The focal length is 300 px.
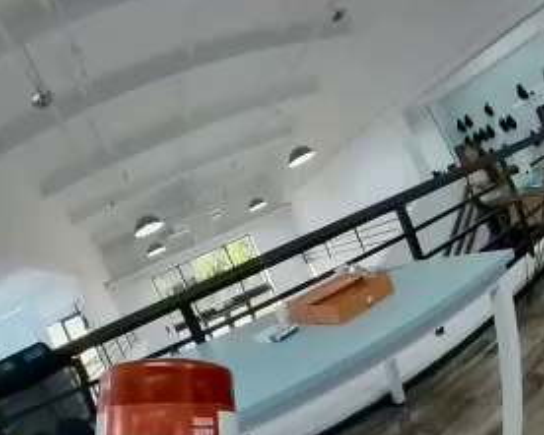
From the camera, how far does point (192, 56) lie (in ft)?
11.914

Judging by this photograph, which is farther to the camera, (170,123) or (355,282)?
(170,123)

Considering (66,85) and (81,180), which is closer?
(66,85)

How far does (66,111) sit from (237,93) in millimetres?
2542

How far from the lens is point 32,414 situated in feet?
2.412

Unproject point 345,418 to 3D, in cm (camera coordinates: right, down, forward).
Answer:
(44.5, 99.7, 135.1)

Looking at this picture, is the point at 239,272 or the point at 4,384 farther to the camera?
the point at 239,272

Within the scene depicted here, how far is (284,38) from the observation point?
14.219ft

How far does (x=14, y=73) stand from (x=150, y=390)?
10.596 ft

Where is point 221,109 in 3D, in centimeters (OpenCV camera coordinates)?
(-72.8, -174.4, 480.0)

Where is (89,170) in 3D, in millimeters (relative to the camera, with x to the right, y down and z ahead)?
(-2627, -842, 3968)

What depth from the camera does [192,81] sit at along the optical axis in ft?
13.022

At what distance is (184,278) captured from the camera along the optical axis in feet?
18.668

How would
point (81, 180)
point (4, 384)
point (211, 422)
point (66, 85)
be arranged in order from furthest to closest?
point (81, 180) > point (66, 85) > point (4, 384) > point (211, 422)

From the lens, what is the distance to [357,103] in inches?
216.27

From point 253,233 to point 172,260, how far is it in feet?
5.933

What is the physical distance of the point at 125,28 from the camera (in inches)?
104.96

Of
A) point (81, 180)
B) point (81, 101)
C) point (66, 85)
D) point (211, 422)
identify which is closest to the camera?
point (211, 422)

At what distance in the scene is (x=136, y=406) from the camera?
0.068 m

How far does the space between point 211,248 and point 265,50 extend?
3.675m

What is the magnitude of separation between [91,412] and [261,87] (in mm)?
4957

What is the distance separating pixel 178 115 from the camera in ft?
14.203

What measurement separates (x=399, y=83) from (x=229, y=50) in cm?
259.2
